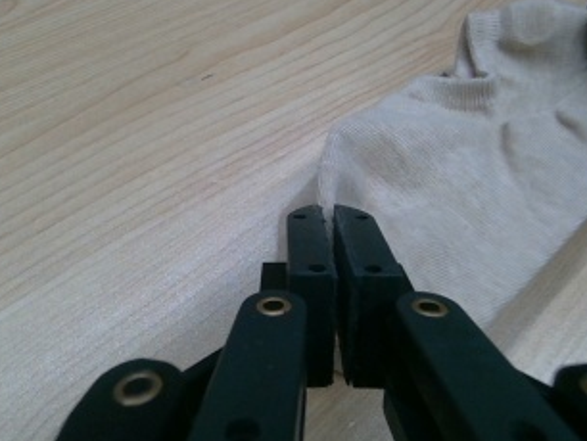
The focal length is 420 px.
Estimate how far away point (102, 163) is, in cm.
17.2
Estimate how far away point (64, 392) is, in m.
0.127
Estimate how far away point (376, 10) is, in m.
0.240
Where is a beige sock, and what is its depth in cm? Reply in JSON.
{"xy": [478, 160], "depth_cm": 16.0}
